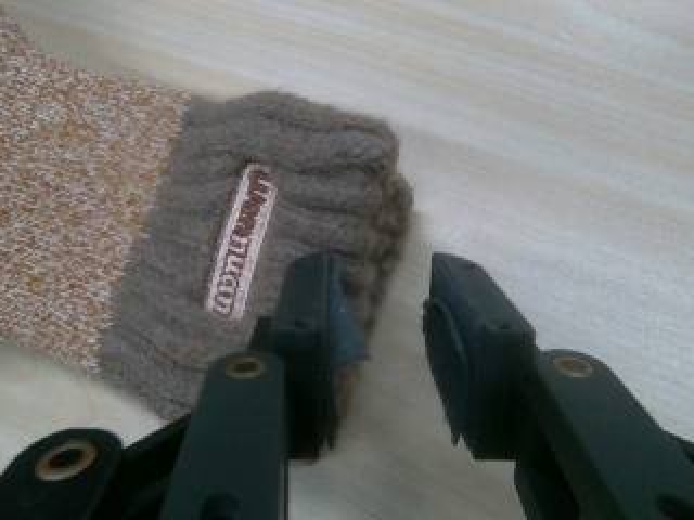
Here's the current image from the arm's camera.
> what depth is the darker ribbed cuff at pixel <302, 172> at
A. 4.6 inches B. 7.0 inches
A.
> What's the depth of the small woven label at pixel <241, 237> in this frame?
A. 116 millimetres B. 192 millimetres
A.
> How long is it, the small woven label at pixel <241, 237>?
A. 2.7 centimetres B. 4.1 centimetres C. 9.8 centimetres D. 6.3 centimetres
B.
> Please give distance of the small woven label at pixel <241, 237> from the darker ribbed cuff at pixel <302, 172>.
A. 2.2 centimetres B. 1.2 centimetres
A.
